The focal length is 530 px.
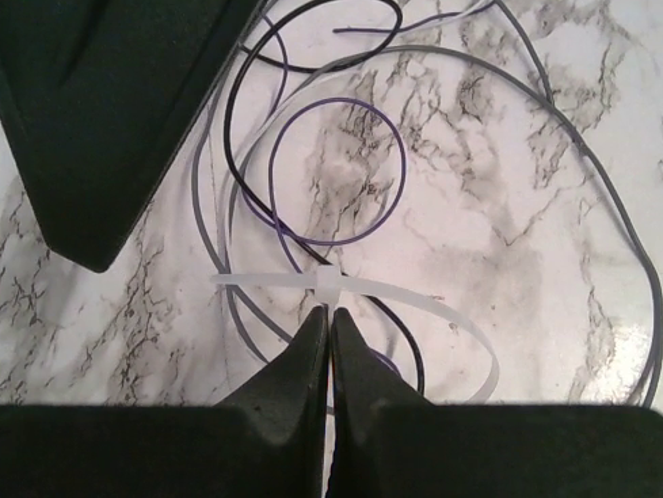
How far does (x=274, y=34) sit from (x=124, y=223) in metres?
0.213

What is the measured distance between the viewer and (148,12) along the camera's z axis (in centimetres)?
9.2

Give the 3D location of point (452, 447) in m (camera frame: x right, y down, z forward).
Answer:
(0.007, 0.012, 0.032)

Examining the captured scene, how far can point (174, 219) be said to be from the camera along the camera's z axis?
0.252 m

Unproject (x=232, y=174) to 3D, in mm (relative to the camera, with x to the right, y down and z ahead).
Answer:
(-48, -36, 259)

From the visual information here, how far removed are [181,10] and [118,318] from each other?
0.579 ft

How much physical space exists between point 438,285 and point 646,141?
0.126 m

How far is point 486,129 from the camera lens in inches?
10.21

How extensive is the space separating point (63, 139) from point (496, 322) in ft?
0.607

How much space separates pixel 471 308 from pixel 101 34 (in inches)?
7.17

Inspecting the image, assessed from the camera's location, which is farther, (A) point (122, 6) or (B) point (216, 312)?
(B) point (216, 312)

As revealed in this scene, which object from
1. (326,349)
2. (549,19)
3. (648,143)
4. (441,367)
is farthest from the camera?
(549,19)

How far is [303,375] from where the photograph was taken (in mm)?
96

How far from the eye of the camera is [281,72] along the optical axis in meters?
0.277

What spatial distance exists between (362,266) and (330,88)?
0.097 m

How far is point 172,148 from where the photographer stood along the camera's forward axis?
0.100 meters

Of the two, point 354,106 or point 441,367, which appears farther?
point 354,106

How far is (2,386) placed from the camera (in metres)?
0.230

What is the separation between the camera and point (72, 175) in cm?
9.9

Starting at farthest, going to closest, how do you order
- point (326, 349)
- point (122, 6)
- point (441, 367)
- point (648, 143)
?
point (648, 143) > point (441, 367) > point (326, 349) > point (122, 6)

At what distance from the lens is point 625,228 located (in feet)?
0.781

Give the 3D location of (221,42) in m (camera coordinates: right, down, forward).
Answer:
(-0.019, -0.036, 0.092)

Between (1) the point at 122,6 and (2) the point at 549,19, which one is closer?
(1) the point at 122,6
